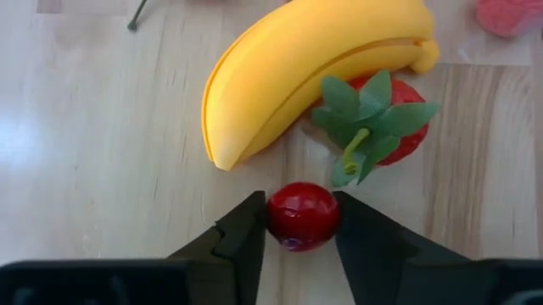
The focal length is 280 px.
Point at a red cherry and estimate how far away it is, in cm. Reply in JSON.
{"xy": [302, 207], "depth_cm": 9.0}
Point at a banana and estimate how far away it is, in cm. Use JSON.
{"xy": [342, 38], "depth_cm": 8.7}
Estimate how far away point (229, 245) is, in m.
0.064
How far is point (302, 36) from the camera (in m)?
0.086
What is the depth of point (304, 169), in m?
0.113
